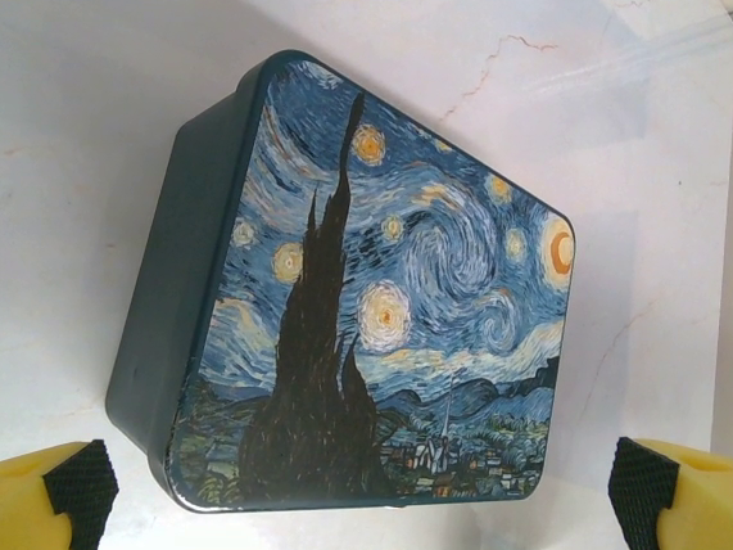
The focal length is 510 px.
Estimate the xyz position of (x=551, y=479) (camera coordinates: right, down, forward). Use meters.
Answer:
(0.136, 0.151, 0.374)

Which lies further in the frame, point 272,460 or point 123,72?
point 123,72

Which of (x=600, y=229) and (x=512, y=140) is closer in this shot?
(x=512, y=140)

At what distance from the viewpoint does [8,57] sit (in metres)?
0.159

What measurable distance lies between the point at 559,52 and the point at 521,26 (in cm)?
4.8

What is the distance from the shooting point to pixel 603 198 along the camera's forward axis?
1.379ft

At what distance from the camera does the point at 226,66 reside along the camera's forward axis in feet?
0.680

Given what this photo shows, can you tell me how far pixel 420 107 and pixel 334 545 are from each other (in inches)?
9.17

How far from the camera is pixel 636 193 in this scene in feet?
1.509

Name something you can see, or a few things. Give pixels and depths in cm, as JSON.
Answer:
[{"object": "night-sky box", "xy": [362, 293], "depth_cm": 15.8}]

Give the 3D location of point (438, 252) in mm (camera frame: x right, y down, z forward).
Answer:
(25, -8, 181)

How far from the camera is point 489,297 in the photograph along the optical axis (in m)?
0.200

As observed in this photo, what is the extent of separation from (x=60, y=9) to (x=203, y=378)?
5.50 inches

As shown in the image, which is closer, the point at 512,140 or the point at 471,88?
the point at 471,88

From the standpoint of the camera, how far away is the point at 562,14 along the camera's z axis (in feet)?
1.240

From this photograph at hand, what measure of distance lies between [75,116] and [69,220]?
3.6cm

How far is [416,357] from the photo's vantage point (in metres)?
0.174

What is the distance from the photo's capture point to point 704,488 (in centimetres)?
7.1
